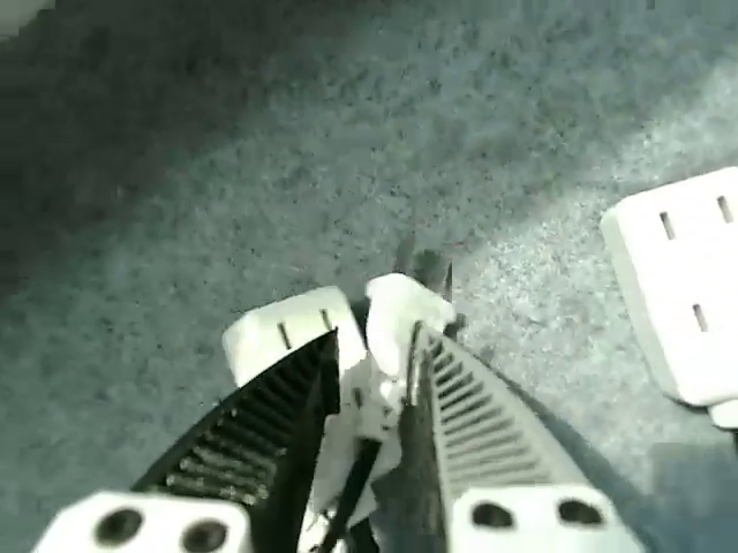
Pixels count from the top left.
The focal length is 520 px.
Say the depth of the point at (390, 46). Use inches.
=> Looks like 5.4in.
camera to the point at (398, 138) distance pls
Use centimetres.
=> I'd say 13.5cm.
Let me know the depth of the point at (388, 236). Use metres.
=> The camera is 0.134m from the point at (388, 236).
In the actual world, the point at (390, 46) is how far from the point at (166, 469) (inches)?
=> 4.5in
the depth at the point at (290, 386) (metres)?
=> Around 0.107m.
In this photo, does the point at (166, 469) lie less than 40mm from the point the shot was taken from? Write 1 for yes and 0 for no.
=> 0
